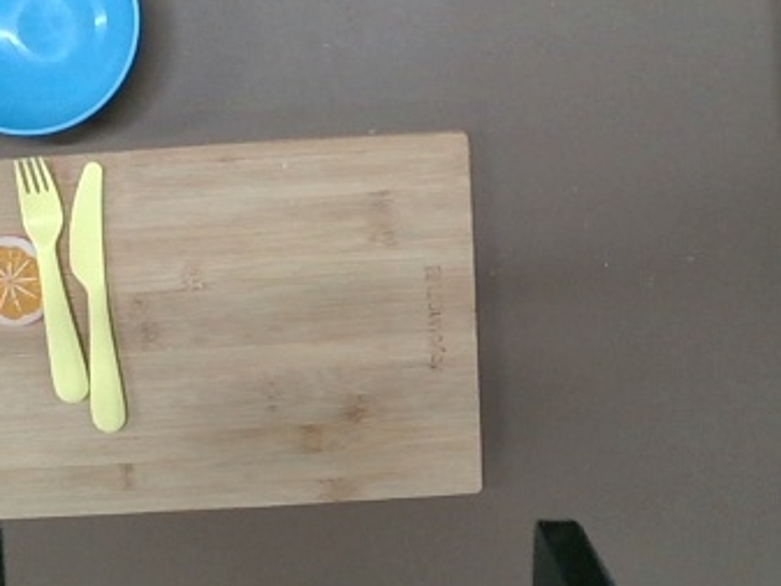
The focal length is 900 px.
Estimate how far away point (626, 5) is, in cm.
56.4
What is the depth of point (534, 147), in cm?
57.5
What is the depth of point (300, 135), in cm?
57.3
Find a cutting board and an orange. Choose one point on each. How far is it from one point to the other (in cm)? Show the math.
Cutting board: at (290, 279), depth ≈ 57.0 cm
Orange: at (3, 279), depth ≈ 56.8 cm
Offset in the image plane ≈ 18.2 cm
Depth offset = 57.0 - 56.8 = 0.2 cm
Distance = sqrt(offset in the image plane^2 + depth offset^2) = sqrt(18.2^2 + 0.2^2) = 18.2 cm
